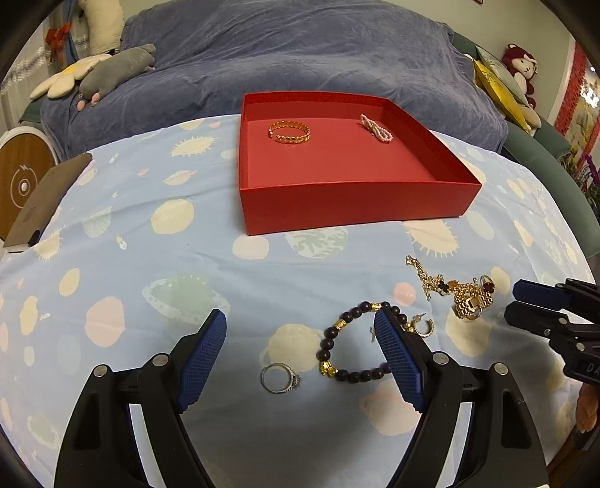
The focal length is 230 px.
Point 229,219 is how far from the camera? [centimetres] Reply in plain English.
Point 229,219 sits 20 cm from the camera.
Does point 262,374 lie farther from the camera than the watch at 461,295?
no
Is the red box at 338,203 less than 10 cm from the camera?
no
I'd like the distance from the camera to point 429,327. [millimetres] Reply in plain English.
Along the camera's viewing axis, point 429,327 is 151 mm out.
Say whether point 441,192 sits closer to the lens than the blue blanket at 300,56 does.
yes
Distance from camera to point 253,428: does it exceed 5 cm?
yes
